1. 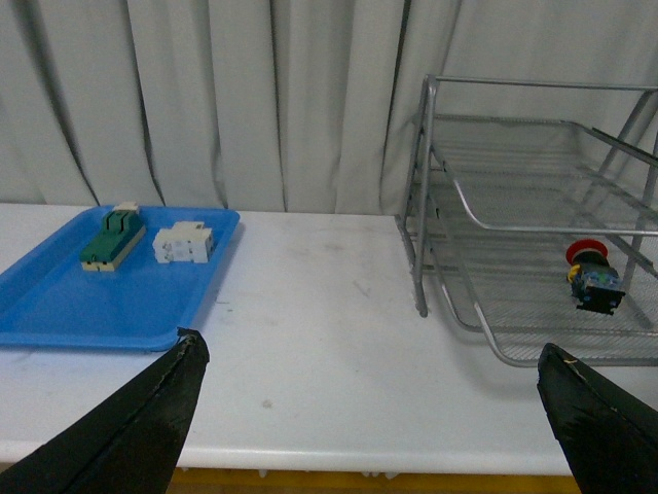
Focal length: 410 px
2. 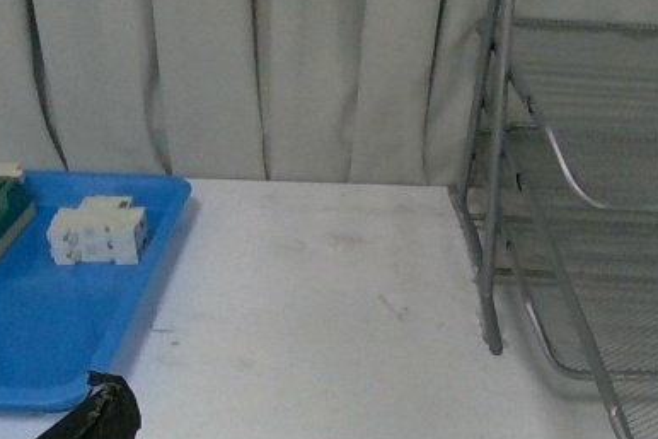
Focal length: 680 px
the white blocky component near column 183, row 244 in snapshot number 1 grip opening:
83 mm
